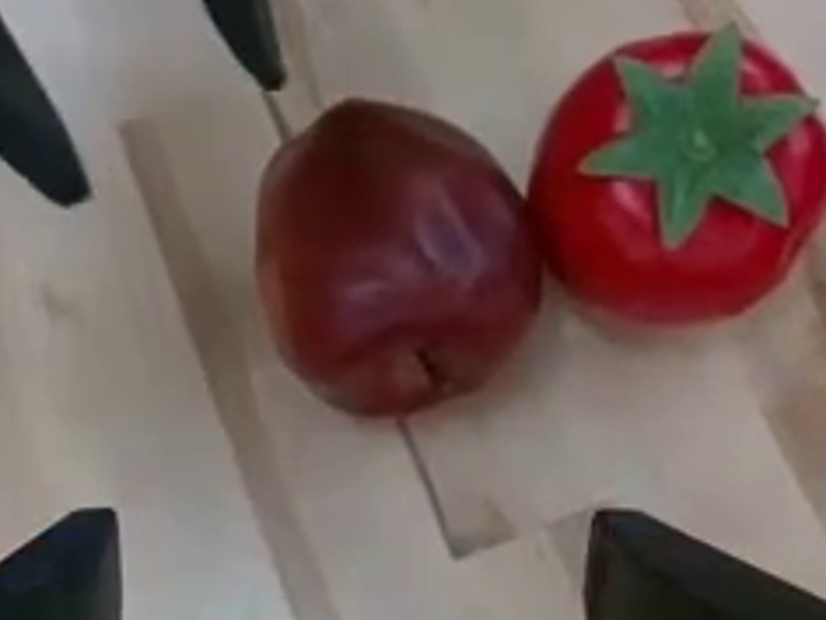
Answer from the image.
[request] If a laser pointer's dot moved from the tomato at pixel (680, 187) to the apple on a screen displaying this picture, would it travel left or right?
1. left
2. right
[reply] 1
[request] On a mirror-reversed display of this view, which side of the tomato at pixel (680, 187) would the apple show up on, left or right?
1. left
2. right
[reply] 2
